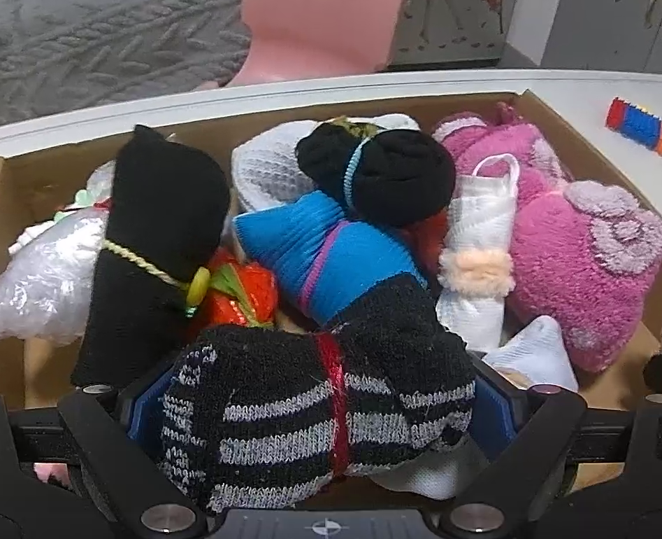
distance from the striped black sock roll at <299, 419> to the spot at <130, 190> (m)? approx 0.093 m
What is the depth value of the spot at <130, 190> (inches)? Somewhere near 6.0 in.
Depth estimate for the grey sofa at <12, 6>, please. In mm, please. It's about 708 mm away.
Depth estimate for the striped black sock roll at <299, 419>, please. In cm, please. About 10.1 cm from the camera.
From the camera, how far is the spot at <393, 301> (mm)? I'd say 132 mm.
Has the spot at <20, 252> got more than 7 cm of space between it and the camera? yes
